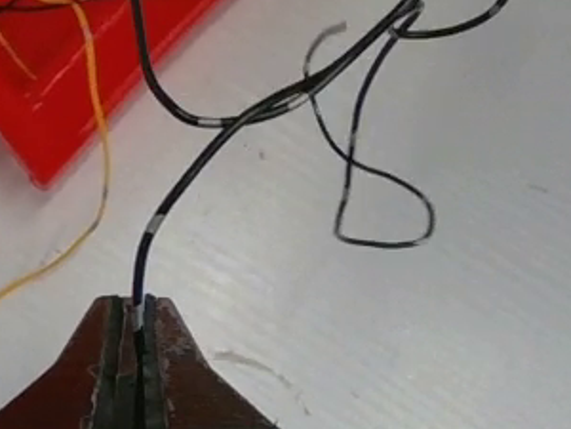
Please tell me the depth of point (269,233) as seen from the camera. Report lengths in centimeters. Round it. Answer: about 29 centimeters
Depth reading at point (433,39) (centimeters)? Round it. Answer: about 32 centimeters
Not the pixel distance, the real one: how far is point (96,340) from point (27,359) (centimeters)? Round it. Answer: about 15 centimeters
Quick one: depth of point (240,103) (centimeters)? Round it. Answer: about 29 centimeters
